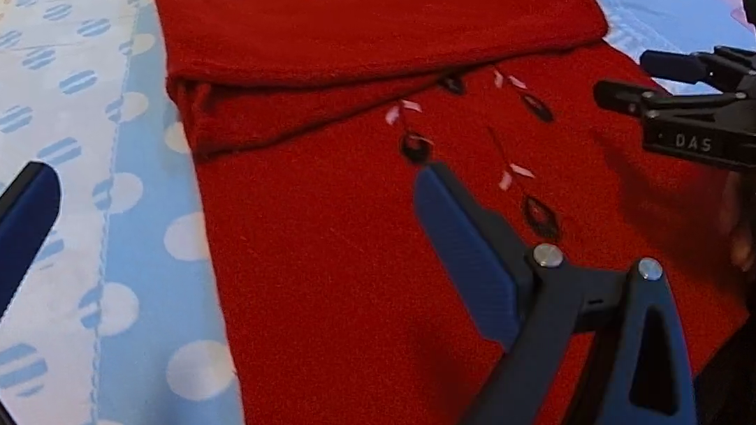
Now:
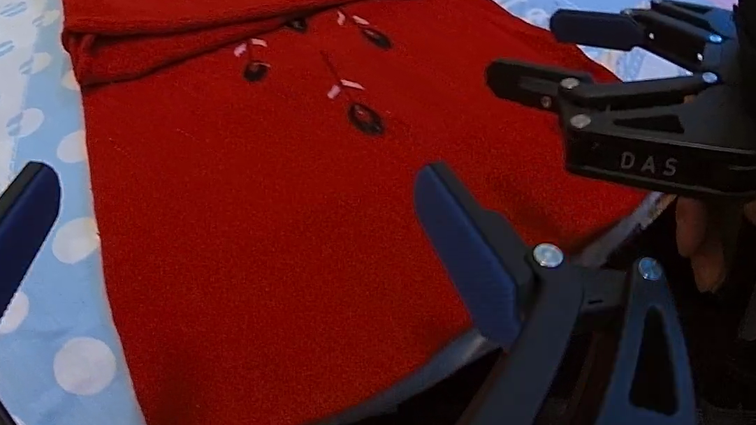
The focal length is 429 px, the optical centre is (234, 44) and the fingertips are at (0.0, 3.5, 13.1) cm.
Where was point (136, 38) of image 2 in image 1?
[264, 91]
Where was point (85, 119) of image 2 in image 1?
[202, 200]
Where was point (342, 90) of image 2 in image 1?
[513, 178]
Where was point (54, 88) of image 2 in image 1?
[155, 147]
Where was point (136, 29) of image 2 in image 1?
[264, 81]
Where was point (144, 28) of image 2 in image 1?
[275, 79]
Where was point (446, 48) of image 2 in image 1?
[604, 123]
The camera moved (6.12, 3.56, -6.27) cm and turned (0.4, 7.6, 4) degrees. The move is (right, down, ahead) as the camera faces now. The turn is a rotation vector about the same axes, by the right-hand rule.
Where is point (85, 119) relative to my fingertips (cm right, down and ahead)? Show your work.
Match in image 1: (202, 200)
Lens distortion: small
Corrected for the turn = (202, 200) rotated by (-0.4, -7.6, -4) degrees = (155, 210)
Shift in y = 210 - 119 = 91 px
Pixels from centre = 210 - 44 = 166 px
Depth = (focal length × move down - pixels from centre × move ahead) / shift = (429 × 3.56 - 166 × (-6.27)) / 91 = (1527.24 - (-1040.82)) / 91 = 2568.06 / 91 = 28.2 cm
Right of the camera ≈ -10.4 cm
Down from the camera ≈ 5.2 cm
Offset = (right, down, depth) - fingertips = (-10.4, 5.2, 28.2) - (0.0, 3.5, 13.1) = (-10.4, 1.7, 15.1) cm
Is that point where the fingertips would close? no
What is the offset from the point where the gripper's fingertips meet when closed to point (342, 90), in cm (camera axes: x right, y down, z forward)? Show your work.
Match in image 1: (513, 178)
Lens distortion: too large to triangulate
Estimated depth ≈ 27.1 cm
Right of the camera = (x - centre x) × depth / focal length = (342 - 234) × 27.1 / 429 = 6.8 cm
Down from the camera = (y - centre y) × depth / focal length = (90 - 44) × 27.1 / 429 = 2.9 cm
Offset = (right, down, depth) - fingertips = (6.8, 2.9, 27.1) - (0.0, 3.5, 13.1) = (6.8, -0.6, 14.0) cm
Is that point where the fingertips would close? no
